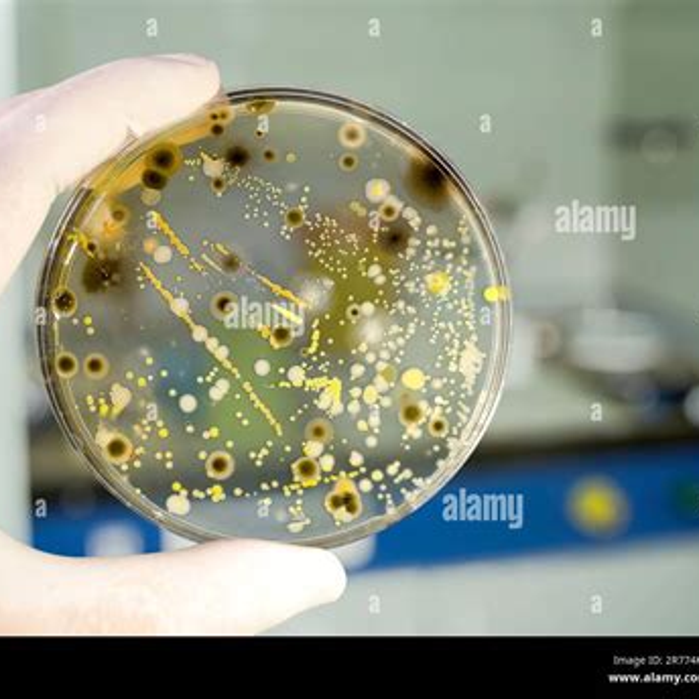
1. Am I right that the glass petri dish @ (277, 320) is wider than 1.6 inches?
Yes
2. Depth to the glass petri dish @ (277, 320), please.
11.7 inches
